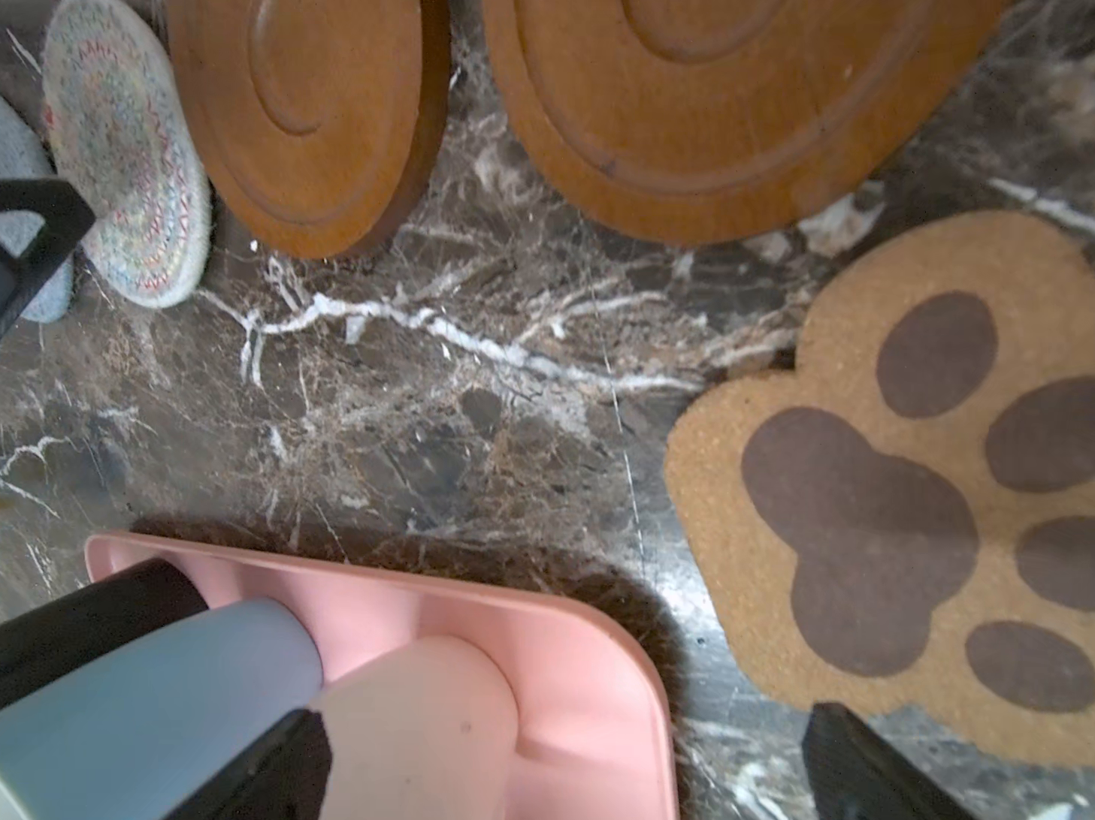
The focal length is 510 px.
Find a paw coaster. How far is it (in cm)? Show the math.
Location: (978, 483)
Edges: (977, 214), (977, 745)
Size in the image = 745 - 214 = 531 px
Physical size ≈ 11.4 cm
Depth = focal length · physical size / size in the image = 510 · 11.4 / 531 = 10.9 cm
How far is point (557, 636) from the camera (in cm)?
17.6
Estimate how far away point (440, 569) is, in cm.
20.0
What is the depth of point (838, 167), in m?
0.100
